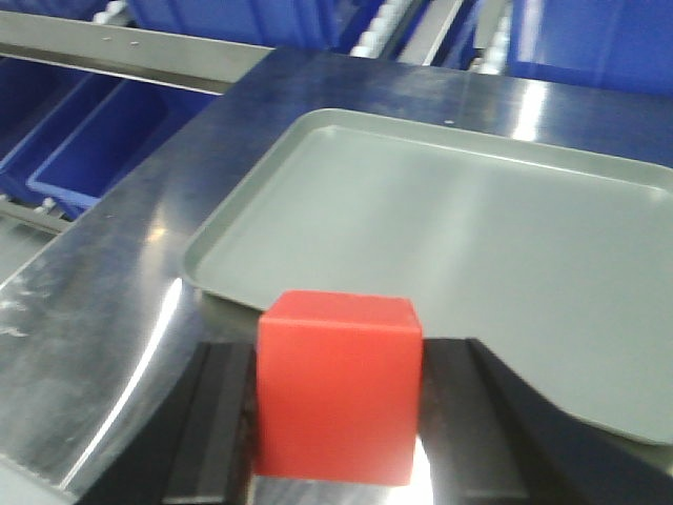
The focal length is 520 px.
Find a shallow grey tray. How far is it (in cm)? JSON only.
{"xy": [463, 233], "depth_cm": 38.5}
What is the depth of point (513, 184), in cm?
41.4
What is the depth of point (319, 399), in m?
0.103
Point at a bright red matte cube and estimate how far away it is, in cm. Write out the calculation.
Position in the image: (339, 384)
Edges: (256, 381), (420, 394)
Apparent size = sqrt((420 - 256)**2 + (394 - 381)**2) = 165 px
True size ~ 3.2 cm
Depth = focal length * true size / apparent size = 520 * 3.2 / 165 = 10.1 cm
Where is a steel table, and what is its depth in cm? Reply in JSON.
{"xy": [127, 285], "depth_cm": 38.3}
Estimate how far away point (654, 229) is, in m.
0.368
